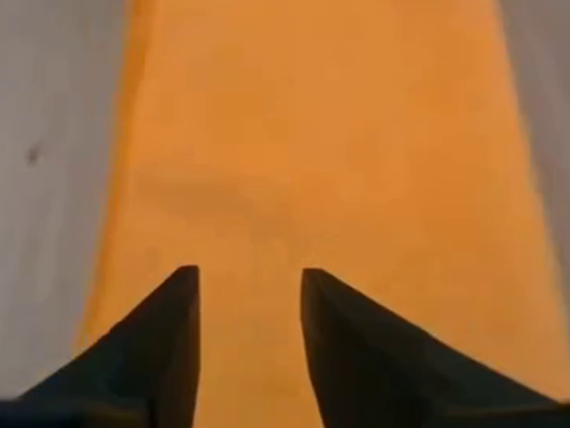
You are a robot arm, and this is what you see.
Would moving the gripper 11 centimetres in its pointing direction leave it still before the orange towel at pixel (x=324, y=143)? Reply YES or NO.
NO.

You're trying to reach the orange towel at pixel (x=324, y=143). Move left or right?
Right.

